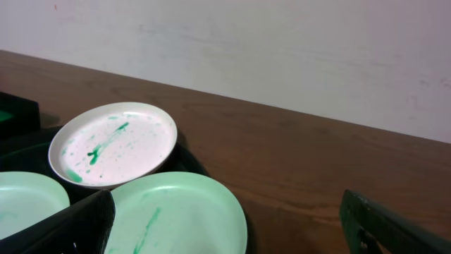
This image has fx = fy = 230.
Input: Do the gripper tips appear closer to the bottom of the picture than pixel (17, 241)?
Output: No.
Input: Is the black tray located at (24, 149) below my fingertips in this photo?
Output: No.
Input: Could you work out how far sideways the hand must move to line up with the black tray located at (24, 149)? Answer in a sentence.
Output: For the fingers to line up with the black tray located at (24, 149), the hand should shift 31cm left.
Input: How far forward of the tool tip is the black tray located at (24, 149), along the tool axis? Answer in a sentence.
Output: Looking down the gripper's axis, the fingertips are behind the black tray located at (24, 149) by 23cm.
